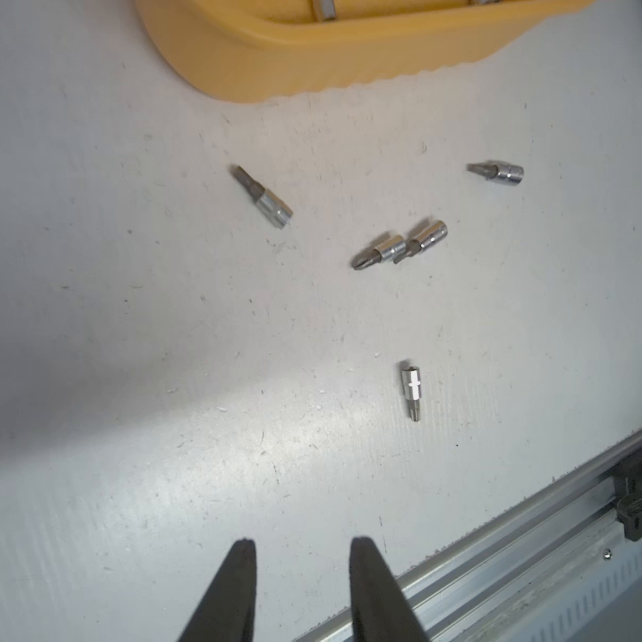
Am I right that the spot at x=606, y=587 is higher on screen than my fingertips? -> No.
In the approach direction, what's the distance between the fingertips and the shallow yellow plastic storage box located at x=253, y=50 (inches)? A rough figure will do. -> Around 4 in.
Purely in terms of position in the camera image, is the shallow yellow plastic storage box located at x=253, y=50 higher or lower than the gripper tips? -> Higher.
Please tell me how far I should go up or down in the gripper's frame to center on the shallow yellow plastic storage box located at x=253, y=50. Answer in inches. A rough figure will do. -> 5 in up.
